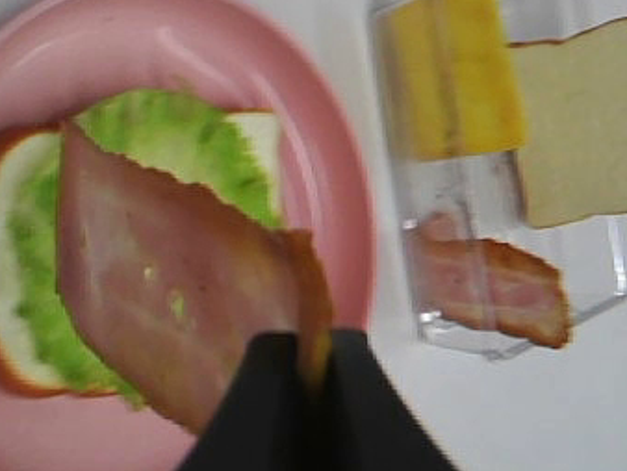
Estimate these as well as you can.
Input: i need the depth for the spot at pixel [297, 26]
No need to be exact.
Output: 0.43m
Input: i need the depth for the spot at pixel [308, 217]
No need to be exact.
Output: 0.42m
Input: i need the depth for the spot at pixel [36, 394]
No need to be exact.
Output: 0.32m
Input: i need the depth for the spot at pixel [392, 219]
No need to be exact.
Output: 0.47m
